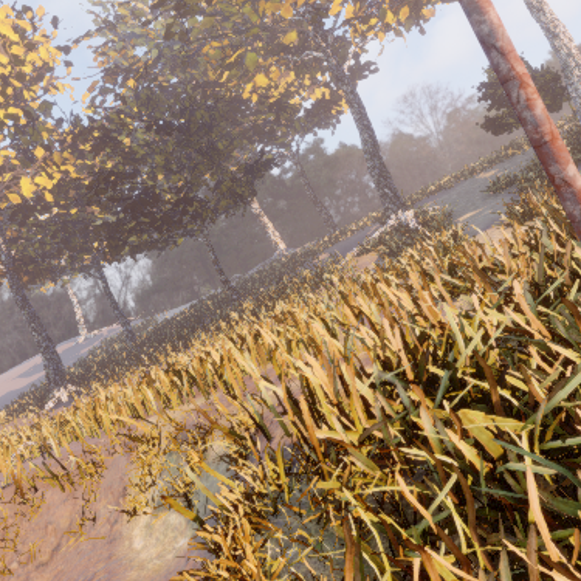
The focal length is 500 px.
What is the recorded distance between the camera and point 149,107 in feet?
120

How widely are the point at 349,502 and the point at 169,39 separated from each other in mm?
35382

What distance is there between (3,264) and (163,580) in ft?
134

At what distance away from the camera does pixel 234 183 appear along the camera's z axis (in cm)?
3324

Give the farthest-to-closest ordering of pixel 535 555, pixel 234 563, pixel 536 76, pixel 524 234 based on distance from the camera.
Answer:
pixel 536 76
pixel 524 234
pixel 234 563
pixel 535 555

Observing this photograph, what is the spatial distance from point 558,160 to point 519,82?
20.6 inches

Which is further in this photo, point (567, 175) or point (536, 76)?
point (536, 76)

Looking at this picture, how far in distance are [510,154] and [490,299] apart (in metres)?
33.7

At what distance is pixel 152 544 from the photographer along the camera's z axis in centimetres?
904

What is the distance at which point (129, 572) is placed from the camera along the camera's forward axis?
843cm

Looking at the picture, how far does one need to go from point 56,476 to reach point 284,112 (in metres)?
38.3

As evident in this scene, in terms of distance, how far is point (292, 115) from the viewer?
143 feet

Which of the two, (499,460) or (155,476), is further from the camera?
(155,476)

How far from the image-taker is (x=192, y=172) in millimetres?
33117

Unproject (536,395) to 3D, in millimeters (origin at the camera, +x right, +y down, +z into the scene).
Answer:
(2008, 833, 4312)

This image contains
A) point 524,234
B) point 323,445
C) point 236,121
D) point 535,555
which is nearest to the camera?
point 535,555

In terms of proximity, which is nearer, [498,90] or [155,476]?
[155,476]

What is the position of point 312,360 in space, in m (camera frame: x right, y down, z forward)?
(0.23, 0.76, 5.81)

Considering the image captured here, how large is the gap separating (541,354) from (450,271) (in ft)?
19.2

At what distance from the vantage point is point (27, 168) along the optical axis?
132 ft

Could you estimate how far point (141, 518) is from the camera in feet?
32.3

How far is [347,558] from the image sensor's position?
3.45 metres

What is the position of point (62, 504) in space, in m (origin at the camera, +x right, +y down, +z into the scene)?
(-4.90, 4.50, 10.82)
